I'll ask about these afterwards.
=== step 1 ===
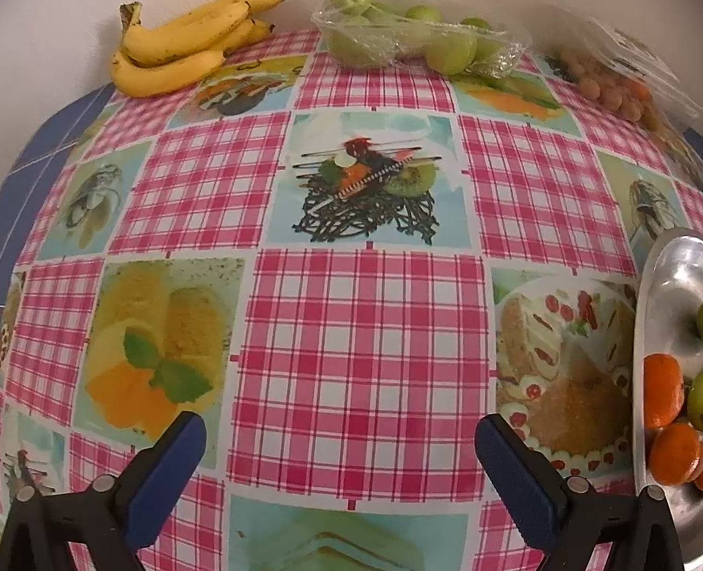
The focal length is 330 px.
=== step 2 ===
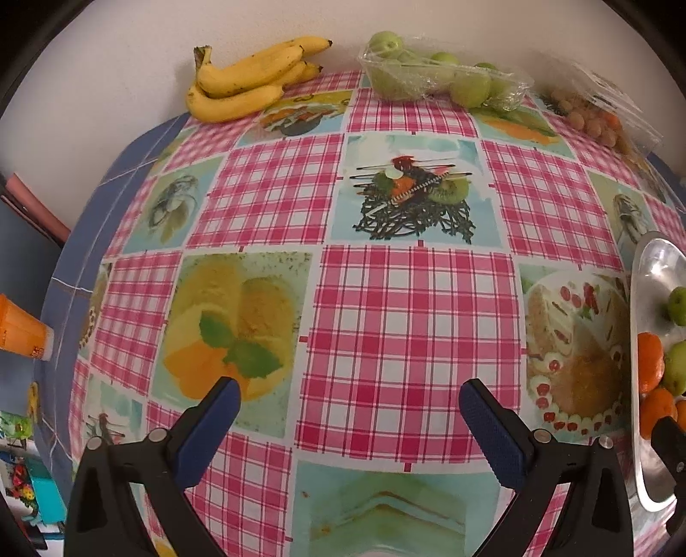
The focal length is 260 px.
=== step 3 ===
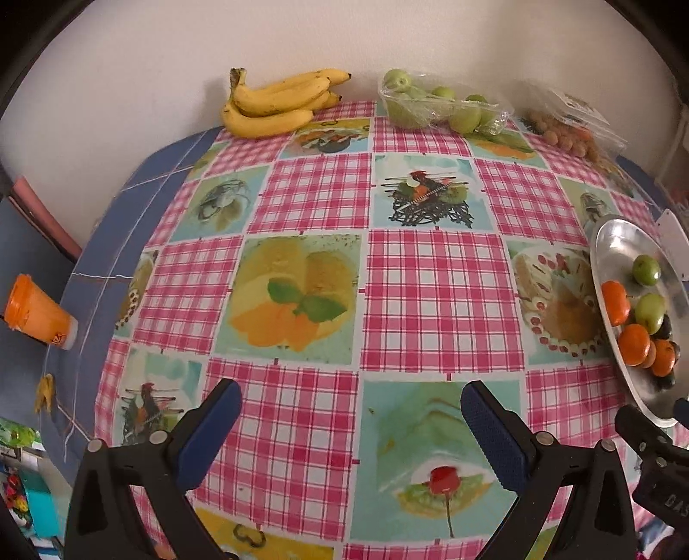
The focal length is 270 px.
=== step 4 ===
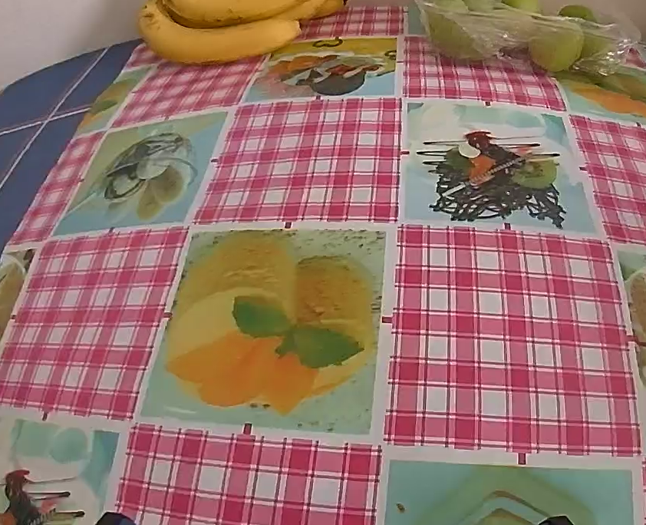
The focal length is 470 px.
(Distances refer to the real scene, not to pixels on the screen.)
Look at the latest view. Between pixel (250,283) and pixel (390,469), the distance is 4.7 inches.
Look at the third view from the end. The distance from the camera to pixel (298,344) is 5.6 inches.
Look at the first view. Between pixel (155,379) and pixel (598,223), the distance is 11.3 inches.
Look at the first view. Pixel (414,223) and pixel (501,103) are 6.0 inches apart.
